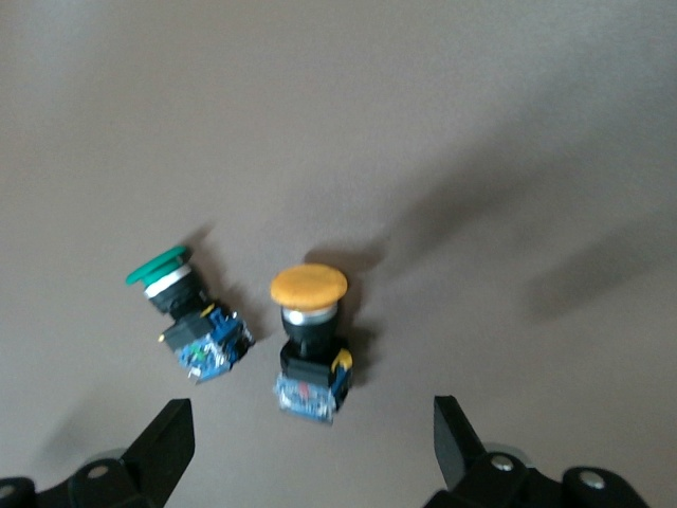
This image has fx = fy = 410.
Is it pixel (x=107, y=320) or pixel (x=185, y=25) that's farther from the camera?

pixel (x=107, y=320)

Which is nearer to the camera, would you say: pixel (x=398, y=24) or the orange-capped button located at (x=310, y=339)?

pixel (x=398, y=24)

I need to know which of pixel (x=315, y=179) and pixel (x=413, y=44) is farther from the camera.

pixel (x=315, y=179)

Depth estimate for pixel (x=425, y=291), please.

204 mm

